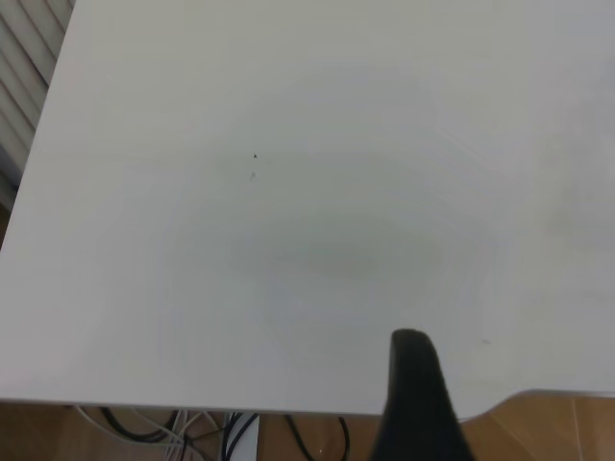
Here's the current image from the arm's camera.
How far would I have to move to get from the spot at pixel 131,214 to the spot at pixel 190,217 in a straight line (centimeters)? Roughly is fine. 6 cm or so.
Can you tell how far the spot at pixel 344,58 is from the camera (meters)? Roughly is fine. 0.61 m, roughly.
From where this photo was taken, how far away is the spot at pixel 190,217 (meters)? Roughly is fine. It's roughly 0.54 m from the lens.
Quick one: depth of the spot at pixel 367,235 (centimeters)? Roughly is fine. Maybe 53 cm.
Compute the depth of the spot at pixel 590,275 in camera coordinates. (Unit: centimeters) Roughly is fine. Depth: 51 cm.
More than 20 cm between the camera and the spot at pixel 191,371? yes
